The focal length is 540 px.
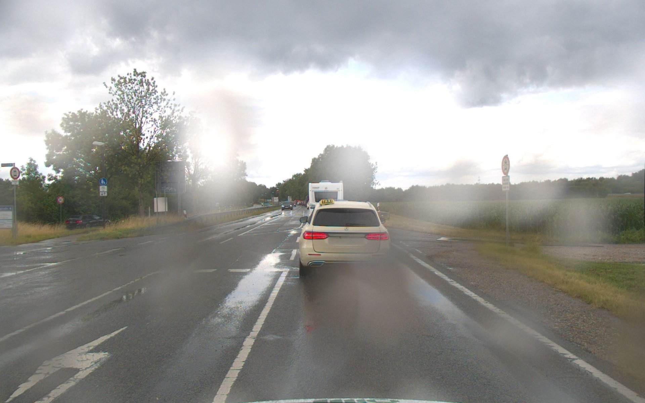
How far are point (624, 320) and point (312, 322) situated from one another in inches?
197

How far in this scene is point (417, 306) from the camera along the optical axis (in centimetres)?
804

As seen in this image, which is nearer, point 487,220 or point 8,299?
point 8,299

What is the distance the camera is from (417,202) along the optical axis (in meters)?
63.6

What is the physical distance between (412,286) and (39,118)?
2372 cm

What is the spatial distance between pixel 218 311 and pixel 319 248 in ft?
9.09

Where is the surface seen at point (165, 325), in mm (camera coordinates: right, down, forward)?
(-2025, 1516, 6758)

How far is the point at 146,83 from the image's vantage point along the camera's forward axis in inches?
1715

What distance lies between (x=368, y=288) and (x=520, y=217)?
22025mm

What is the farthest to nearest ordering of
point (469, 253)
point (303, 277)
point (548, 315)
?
point (469, 253), point (303, 277), point (548, 315)

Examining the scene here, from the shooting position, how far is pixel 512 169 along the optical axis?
16716mm

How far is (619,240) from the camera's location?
2529 centimetres

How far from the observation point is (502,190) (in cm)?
1672

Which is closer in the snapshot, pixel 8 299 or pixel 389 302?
pixel 389 302

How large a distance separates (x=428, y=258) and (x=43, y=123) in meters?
21.3

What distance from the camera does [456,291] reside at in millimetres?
9207

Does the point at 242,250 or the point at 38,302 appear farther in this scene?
the point at 242,250

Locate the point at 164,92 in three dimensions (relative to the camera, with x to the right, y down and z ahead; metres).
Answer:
(-13.80, -8.57, 45.95)

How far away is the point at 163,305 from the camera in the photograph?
8.31 meters

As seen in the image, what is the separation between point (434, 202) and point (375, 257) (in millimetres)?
49867

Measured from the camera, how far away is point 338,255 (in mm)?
10013

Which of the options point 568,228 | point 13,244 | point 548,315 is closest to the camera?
point 548,315

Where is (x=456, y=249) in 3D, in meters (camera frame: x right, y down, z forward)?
(4.20, 1.60, 17.70)
